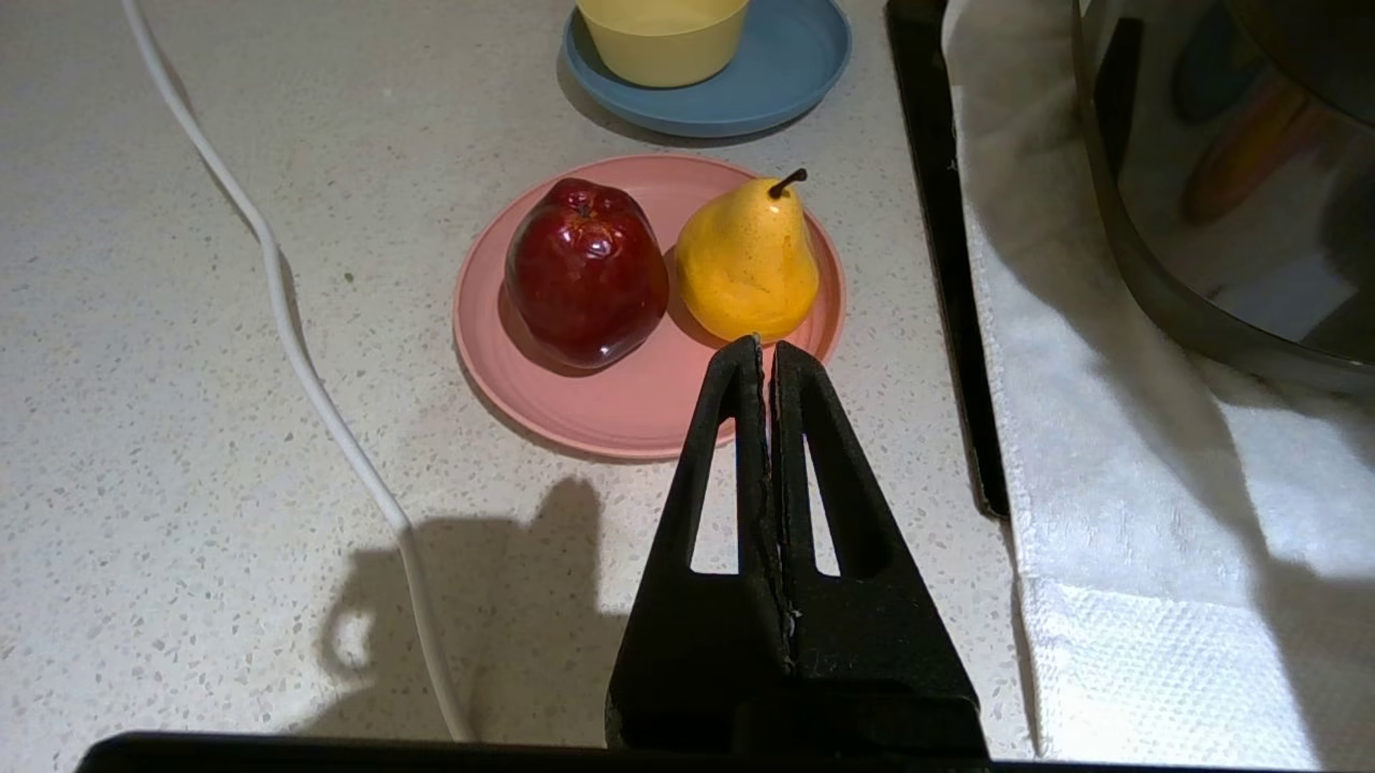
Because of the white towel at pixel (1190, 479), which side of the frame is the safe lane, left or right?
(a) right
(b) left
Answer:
b
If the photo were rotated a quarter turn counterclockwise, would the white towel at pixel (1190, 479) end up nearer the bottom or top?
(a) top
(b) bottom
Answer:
a
